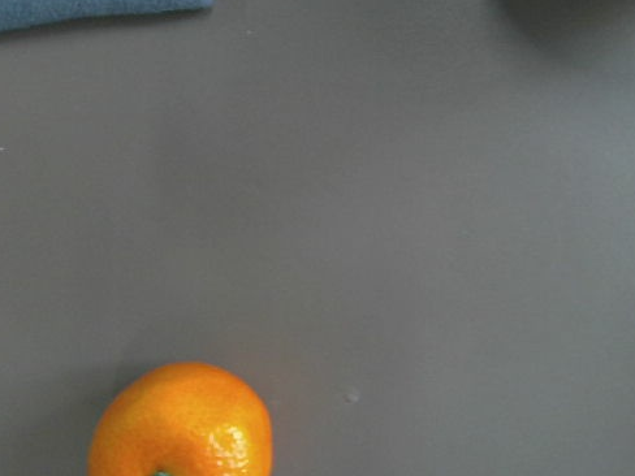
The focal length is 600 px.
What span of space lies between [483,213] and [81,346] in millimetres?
195

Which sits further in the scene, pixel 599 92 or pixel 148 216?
pixel 148 216

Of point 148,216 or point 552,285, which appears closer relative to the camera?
point 552,285

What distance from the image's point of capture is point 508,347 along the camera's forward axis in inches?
10.40

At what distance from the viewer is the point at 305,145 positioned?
27.3cm

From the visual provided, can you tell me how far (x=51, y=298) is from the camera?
28.8 centimetres

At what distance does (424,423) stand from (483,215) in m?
0.097

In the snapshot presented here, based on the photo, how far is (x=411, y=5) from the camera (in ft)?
0.873

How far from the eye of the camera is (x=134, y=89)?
0.281m

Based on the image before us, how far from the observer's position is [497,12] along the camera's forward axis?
26.2cm

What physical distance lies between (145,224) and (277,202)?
0.206 feet

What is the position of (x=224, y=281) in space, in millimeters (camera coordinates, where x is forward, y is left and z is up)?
(278, 43, -20)

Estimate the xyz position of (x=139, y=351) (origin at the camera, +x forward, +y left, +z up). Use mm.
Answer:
(283, 82, -53)

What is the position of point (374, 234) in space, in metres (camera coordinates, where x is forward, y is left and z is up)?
(0.270, -0.026, 0.001)

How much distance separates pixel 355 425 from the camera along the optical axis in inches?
10.72

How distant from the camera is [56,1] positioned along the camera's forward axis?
272 millimetres

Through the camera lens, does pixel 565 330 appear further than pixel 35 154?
No

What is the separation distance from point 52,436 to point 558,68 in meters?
0.286

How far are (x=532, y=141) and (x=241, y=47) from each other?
137mm

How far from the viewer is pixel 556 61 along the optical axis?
0.851 feet

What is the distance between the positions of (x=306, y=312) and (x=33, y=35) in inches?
7.14
